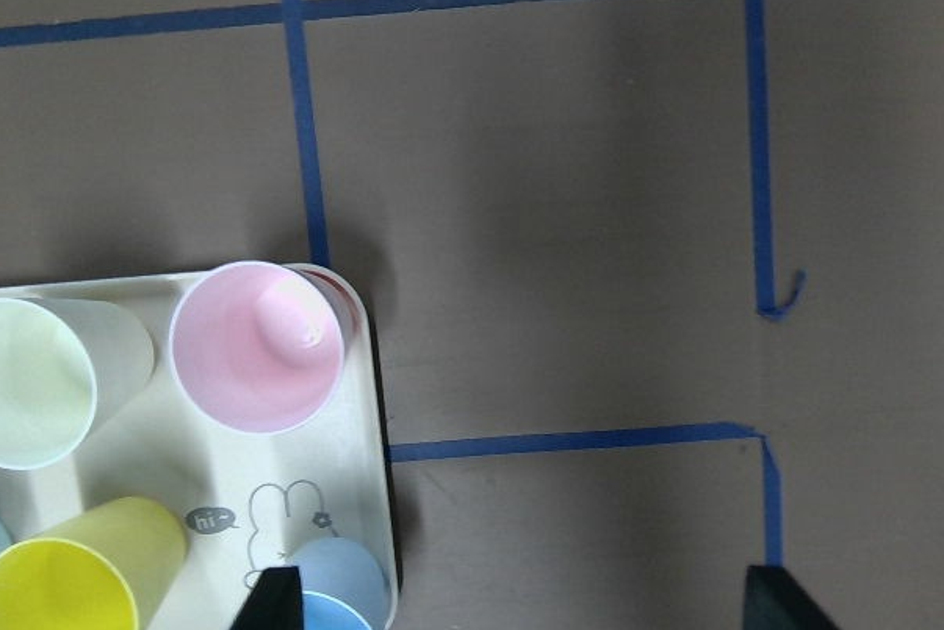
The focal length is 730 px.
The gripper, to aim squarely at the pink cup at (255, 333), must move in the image up.
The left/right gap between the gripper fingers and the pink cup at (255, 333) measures 12.8 cm to the left.
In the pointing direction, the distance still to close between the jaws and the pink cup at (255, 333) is 22.3 cm.
